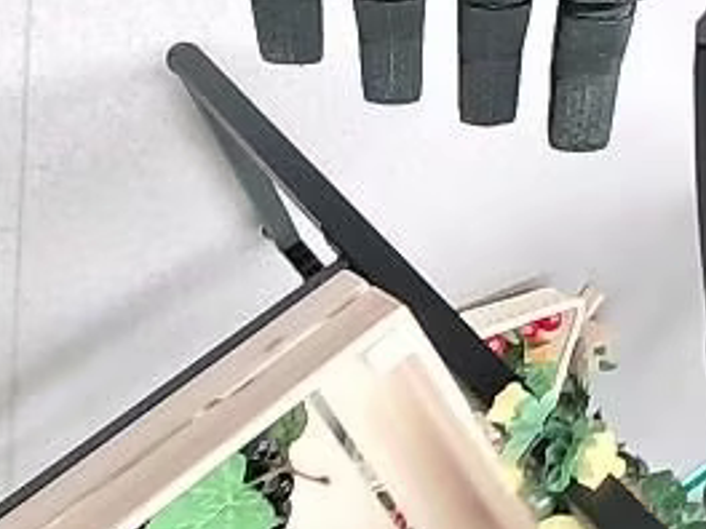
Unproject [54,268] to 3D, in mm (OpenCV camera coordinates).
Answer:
(-287, 0, 829)

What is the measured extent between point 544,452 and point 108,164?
509mm

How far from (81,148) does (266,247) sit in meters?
0.27

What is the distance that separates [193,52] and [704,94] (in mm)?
716

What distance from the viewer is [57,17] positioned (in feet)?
2.21

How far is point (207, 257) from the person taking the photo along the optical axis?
0.93 meters

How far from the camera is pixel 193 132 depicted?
815 mm

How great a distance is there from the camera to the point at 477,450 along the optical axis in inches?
18.79

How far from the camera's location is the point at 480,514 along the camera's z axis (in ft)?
1.71

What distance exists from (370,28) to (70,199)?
2.226 feet

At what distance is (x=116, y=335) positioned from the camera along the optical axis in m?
0.93

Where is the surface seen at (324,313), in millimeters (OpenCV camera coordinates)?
(-15, 29, 517)

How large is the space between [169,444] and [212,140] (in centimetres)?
42.2

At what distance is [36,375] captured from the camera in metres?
0.90

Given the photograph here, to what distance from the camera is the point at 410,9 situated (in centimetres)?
15.6

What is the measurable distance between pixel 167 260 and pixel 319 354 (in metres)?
0.46

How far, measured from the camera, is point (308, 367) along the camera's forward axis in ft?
1.55

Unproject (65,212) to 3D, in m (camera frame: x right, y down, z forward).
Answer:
(-0.268, -0.052, 0.793)
